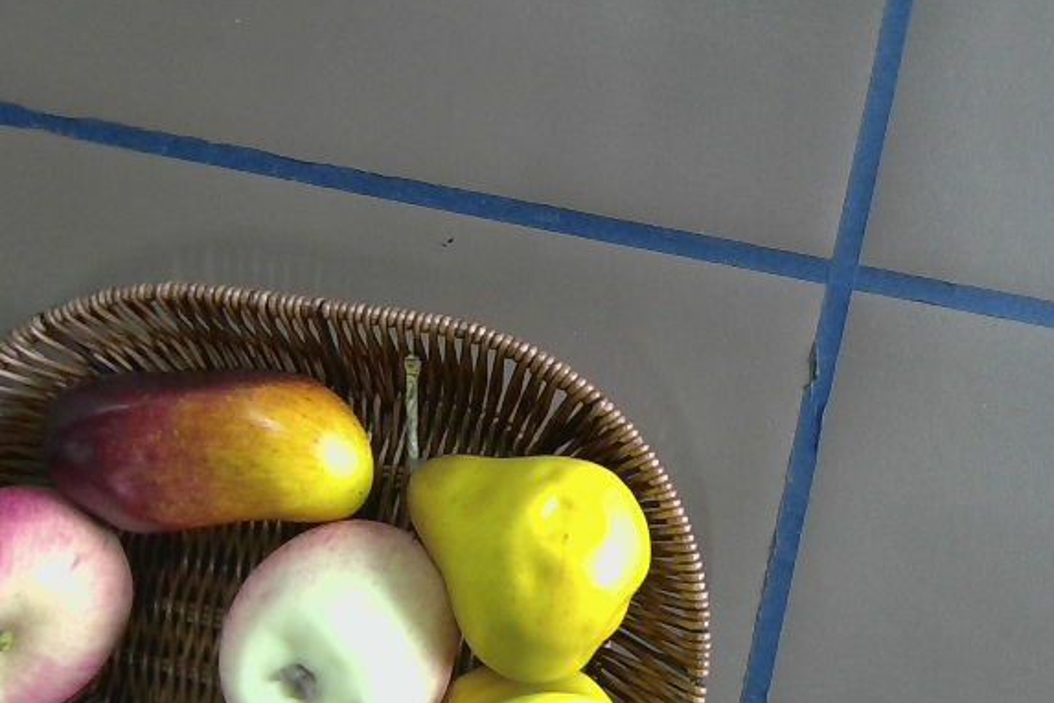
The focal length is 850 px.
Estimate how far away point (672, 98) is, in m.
0.345
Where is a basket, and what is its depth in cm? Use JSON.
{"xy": [497, 396], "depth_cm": 33.2}
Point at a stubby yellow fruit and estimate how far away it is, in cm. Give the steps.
Pixel: (538, 540)
Edge pixels: (500, 458), (591, 656)
Size in pixels = √((591 - 500)² + (656 - 458)²) = 218 px
Actual size ≈ 7.2 cm
Depth = focal length × actual size / size in pixels = 850 × 7.2 / 218 = 28.1 cm
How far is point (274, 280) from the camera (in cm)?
35.7
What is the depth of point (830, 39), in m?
0.339
